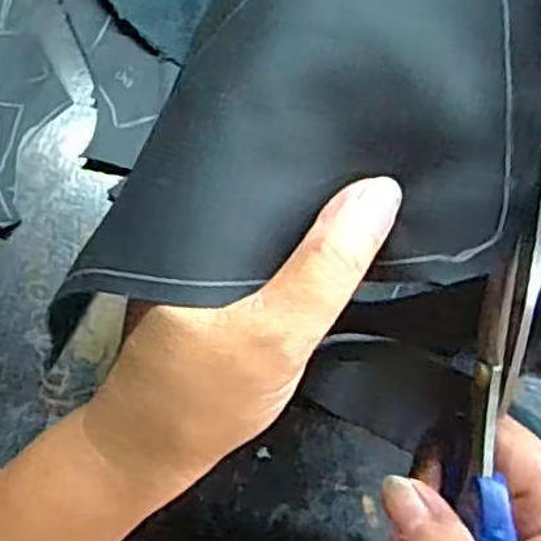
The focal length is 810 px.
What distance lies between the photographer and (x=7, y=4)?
46.3 cm

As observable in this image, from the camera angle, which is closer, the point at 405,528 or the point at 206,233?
the point at 206,233

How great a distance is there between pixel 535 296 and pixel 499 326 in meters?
0.019

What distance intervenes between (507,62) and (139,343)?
0.133 metres

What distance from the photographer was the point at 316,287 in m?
0.232

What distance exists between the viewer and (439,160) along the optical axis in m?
0.244

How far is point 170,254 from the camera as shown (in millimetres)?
235

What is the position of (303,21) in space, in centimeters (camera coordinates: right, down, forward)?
(0.9, -7.0, 22.6)

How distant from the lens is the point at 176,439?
0.785 ft

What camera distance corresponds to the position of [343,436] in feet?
1.373

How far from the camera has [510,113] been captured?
234 millimetres

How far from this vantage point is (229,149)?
9.01 inches

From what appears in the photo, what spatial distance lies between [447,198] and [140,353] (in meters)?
0.103

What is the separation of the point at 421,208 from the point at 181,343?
0.274ft

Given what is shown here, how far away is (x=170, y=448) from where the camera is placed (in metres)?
0.241

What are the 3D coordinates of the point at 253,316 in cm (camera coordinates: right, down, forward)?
(-0.5, 1.3, 23.2)

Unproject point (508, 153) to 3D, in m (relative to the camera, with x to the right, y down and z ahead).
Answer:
(0.069, -0.034, 0.238)

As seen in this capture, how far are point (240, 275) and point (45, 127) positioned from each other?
0.252 meters

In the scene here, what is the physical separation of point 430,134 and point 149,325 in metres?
0.100
